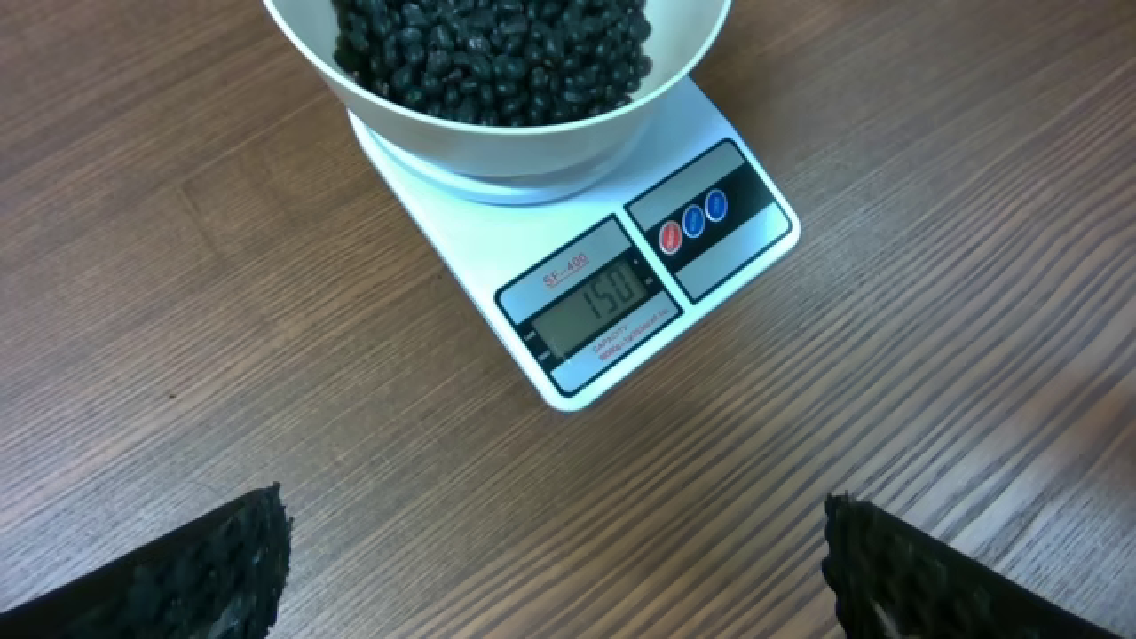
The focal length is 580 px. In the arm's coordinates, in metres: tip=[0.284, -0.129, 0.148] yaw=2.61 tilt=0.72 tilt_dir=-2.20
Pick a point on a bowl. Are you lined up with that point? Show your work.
Bowl: at (480, 151)
Spot straight below the gripper: (535, 493)
Gap right in the image ~ -0.023 m
Gap up in the image ~ 0.106 m
Image right, in the arm's axes = (cos(yaw), sin(yaw)) = (cos(2.61), sin(2.61)) = (-0.862, 0.507)
Image up, in the arm's axes = (-sin(yaw), cos(yaw)) = (-0.507, -0.862)
Move = gap right * image right + gap up * image up = -0.023 * (-0.862, 0.507) + 0.106 * (-0.507, -0.862) = (-0.034, -0.103) m
Goal = tip + move = (0.284, -0.129) + (-0.034, -0.103) = (0.250, -0.232) m
Distance to move = sqrt((-0.034)**2 + (-0.103)**2) = 0.108 m
Lined up (within 0.02 m)? 0.108 >= 0.02, so no
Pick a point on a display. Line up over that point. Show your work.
Display: at (613, 291)
Spot straight below the gripper: (535, 493)
Gap right in the image ~ 0.032 m
Gap up in the image ~ 0.086 m
Image right, in the arm's axes = (cos(yaw), sin(yaw)) = (cos(2.61), sin(2.61)) = (-0.862, 0.507)
Image up, in the arm's axes = (-sin(yaw), cos(yaw)) = (-0.507, -0.862)
Move = gap right * image right + gap up * image up = 0.032 * (-0.862, 0.507) + 0.086 * (-0.507, -0.862) = (-0.071, -0.058) m
Goal = tip + move = (0.284, -0.129) + (-0.071, -0.058) = (0.213, -0.187) m
Distance to move = sqrt((-0.071)**2 + (-0.058)**2) = 0.092 m
Lined up already (within 0.02 m)? 0.092 >= 0.02, so no
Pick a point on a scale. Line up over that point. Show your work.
Scale: at (597, 251)
Spot straight below the gripper: (535, 493)
Gap right in the image ~ 0.024 m
Gap up in the image ~ 0.103 m
Image right, in the arm's axes = (cos(yaw), sin(yaw)) = (cos(2.61), sin(2.61)) = (-0.862, 0.507)
Image up, in the arm's axes = (-sin(yaw), cos(yaw)) = (-0.507, -0.862)
Move = gap right * image right + gap up * image up = 0.024 * (-0.862, 0.507) + 0.103 * (-0.507, -0.862) = (-0.073, -0.077) m
Goal = tip + move = (0.284, -0.129) + (-0.073, -0.077) = (0.211, -0.206) m
Distance to move = sqrt((-0.073)**2 + (-0.077)**2) = 0.106 m
Lined up already (within 0.02 m)? 0.106 >= 0.02, so no
